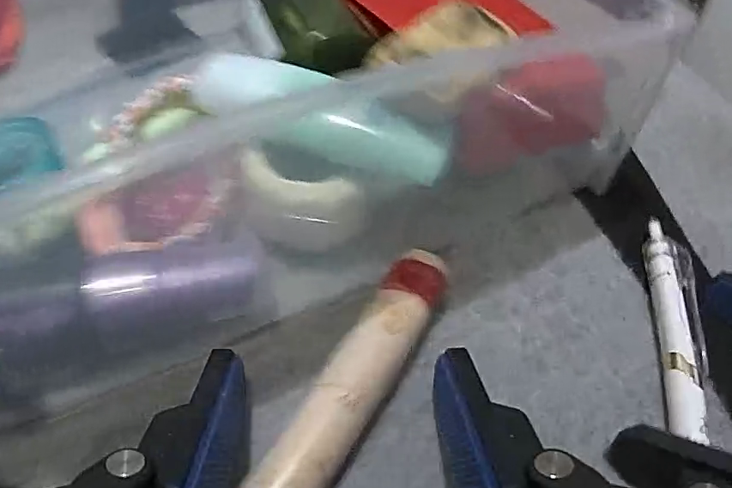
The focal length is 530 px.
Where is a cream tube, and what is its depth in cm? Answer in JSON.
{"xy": [341, 397], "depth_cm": 11.1}
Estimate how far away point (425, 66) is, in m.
0.09
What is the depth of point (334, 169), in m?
0.10
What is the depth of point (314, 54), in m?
0.15
